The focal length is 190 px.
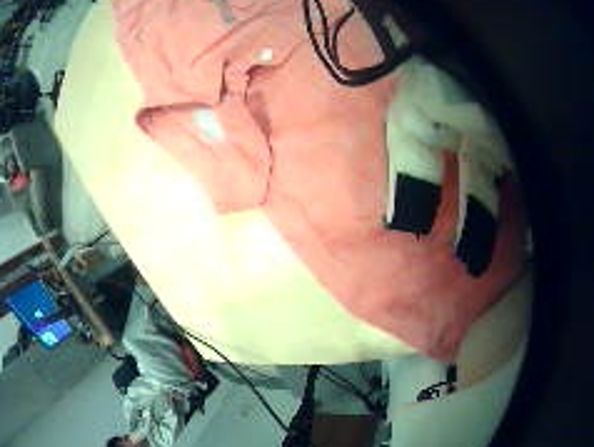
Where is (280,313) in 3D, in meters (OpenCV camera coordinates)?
(-0.014, 0.116, 0.234)

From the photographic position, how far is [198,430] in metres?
0.900

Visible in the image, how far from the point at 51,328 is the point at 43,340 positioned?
0.589 ft

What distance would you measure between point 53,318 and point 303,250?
1.222 m

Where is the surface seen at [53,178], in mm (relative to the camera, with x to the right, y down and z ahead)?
(-3204, -1054, 1174)

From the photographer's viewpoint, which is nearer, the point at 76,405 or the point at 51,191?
the point at 76,405

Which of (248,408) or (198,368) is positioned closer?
(198,368)

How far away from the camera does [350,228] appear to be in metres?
0.158

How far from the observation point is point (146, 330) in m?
0.629

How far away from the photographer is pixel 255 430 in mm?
943

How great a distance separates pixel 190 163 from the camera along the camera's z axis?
172mm

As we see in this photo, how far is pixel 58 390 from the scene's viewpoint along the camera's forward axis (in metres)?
0.218

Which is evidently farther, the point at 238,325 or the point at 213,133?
the point at 238,325

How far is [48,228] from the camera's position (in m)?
1.382

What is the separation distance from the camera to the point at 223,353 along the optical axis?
29.7cm

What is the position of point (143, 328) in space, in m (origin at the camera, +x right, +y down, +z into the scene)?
(-0.749, 0.534, 0.624)

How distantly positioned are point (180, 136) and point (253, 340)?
0.306 m

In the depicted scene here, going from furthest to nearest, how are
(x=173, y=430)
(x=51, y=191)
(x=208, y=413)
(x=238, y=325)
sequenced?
(x=51, y=191) → (x=208, y=413) → (x=173, y=430) → (x=238, y=325)

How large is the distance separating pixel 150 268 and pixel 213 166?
0.828ft

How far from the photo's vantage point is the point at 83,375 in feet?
1.905

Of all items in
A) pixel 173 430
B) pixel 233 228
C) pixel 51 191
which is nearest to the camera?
pixel 233 228

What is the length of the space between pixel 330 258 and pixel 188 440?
2177 millimetres

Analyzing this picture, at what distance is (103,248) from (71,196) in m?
1.062
